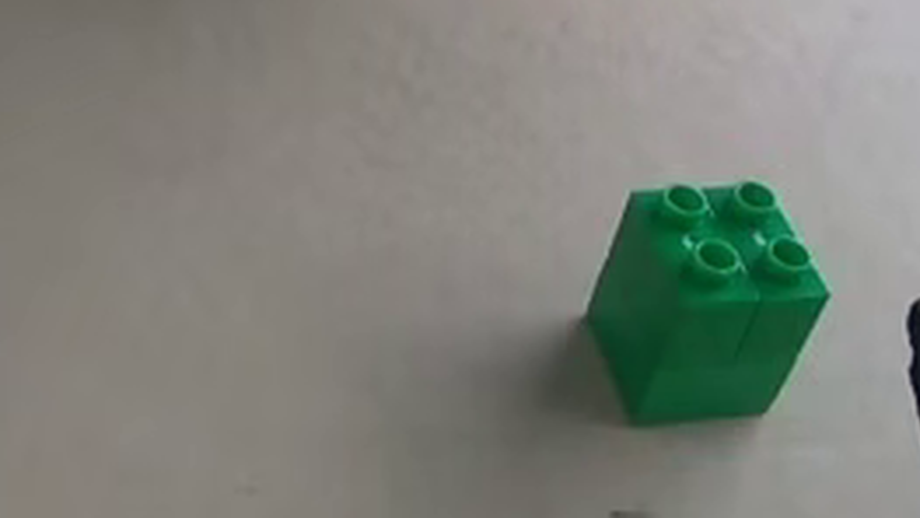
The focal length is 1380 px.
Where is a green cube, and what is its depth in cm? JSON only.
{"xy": [711, 292], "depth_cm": 25.0}
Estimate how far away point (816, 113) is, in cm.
34.4
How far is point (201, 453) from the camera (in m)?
0.254
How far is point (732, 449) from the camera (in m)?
0.268
